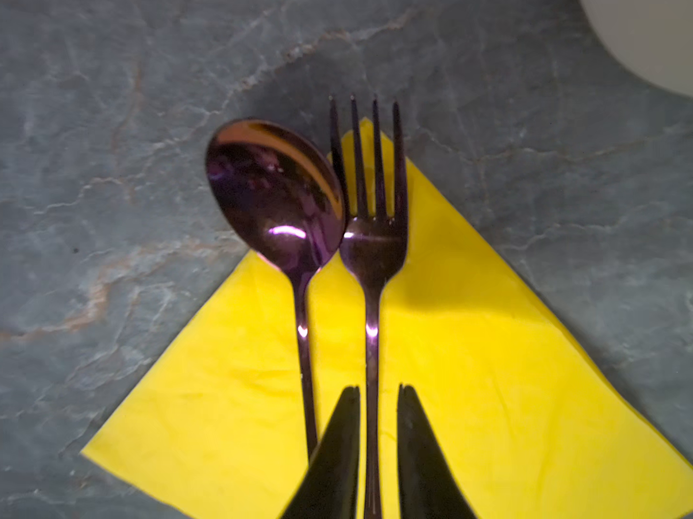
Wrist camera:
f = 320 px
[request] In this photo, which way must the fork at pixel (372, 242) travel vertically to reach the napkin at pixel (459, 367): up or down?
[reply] down
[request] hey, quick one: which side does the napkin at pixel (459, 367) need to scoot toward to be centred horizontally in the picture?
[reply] left
